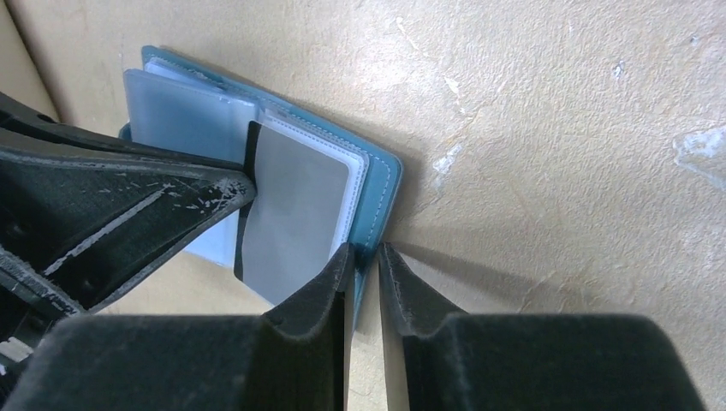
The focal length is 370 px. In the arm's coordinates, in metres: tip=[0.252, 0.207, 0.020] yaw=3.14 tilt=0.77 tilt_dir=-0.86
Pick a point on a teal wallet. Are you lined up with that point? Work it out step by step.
Teal wallet: pixel (329, 175)
Spot straight below the gripper: (365, 249)
Offset right in the image ≈ -0.015 m
Offset up in the image ≈ 0.029 m
Image right, in the arm's axes = (cos(yaw), sin(yaw)) = (cos(3.14), sin(3.14)) = (-1.000, 0.002)
Image up, in the arm's axes = (-sin(yaw), cos(yaw)) = (-0.002, -1.000)
Move = offset right × image right + offset up × image up = -0.015 × (-1.000, 0.002) + 0.029 × (-0.002, -1.000) = (0.015, -0.029) m
Target = tip + move = (0.252, 0.207) + (0.015, -0.029) = (0.267, 0.178) m
Length of the move = √(0.015² + (-0.029)²) = 0.033 m
Lined up (within 0.02 m)? 0.033 ≥ 0.02, so no
